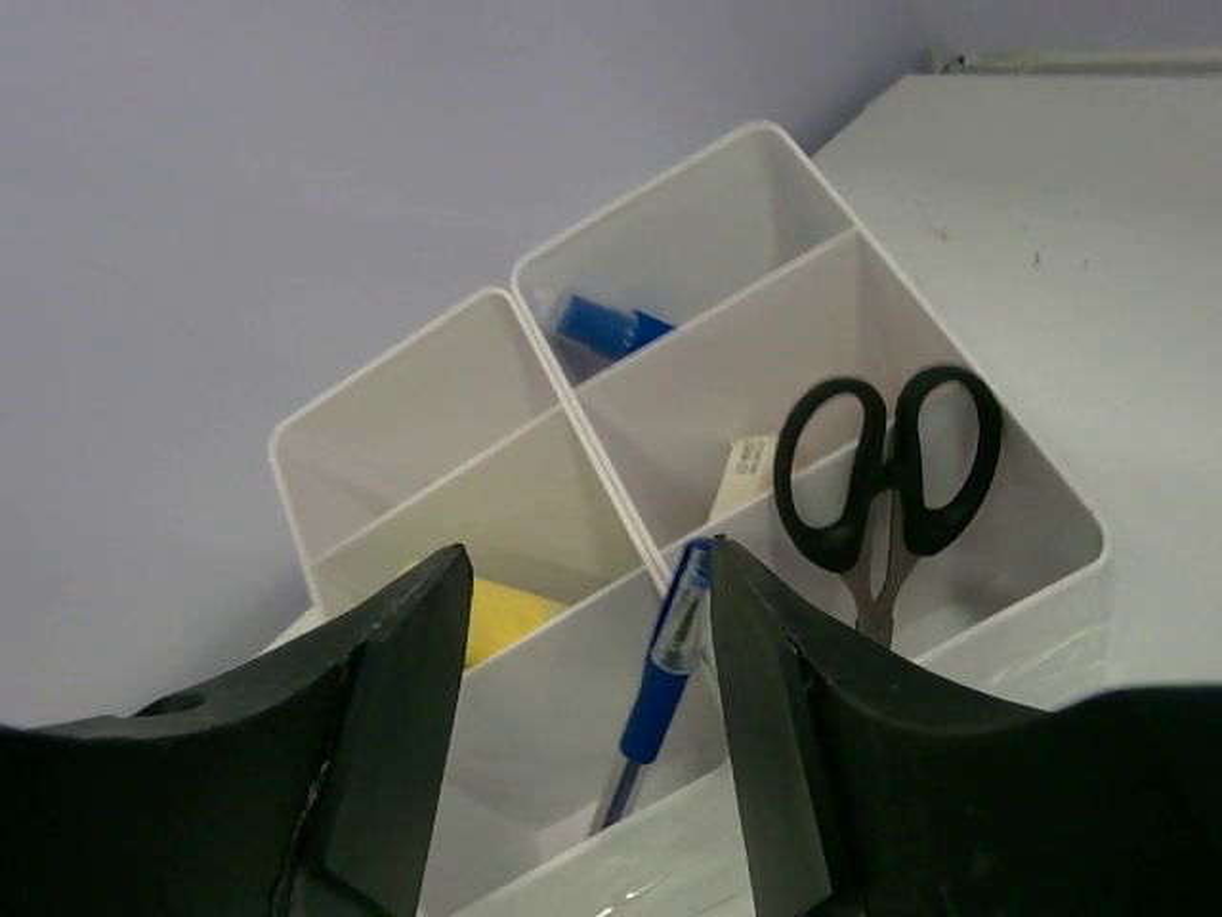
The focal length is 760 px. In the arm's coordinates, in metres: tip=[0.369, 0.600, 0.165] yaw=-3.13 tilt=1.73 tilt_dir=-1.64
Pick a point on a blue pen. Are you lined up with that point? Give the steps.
Blue pen: at (673, 660)
Spot straight below the gripper: (680, 683)
Error right in the image ≈ 0.000 m
Error up in the image ≈ 0.004 m
Image right, in the arm's axes = (cos(yaw), sin(yaw)) = (cos(-3.13), sin(-3.13)) = (-1.000, -0.012)
Image up, in the arm's axes = (-sin(yaw), cos(yaw)) = (0.012, -1.000)
Move = error right * image right + error up * image up = 0.000 * (-1.000, -0.012) + 0.004 * (0.012, -1.000) = (0.000, -0.004) m
Target = tip + move = (0.369, 0.600) + (0.000, -0.004) = (0.369, 0.596) m
Distance to move = sqrt(0.000^2 + (-0.004)^2) = 0.004 m
Lined up (within 0.02 m)? 0.004 < 0.02, so yes
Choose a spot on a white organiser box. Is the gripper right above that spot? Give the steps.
White organiser box: at (575, 476)
Spot straight below the gripper: (680, 683)
Error right in the image ≈ -0.023 m
Error up in the image ≈ 0.071 m
Image right, in the arm's axes = (cos(yaw), sin(yaw)) = (cos(-3.13), sin(-3.13)) = (-1.000, -0.012)
Image up, in the arm's axes = (-sin(yaw), cos(yaw)) = (0.012, -1.000)
Move = error right * image right + error up * image up = -0.023 * (-1.000, -0.012) + 0.071 * (0.012, -1.000) = (0.024, -0.071) m
Target = tip + move = (0.369, 0.600) + (0.024, -0.071) = (0.393, 0.529) m
Distance to move = sqrt(0.024^2 + (-0.071)^2) = 0.075 m
Lined up (within 0.02 m)? 0.075 >= 0.02, so no
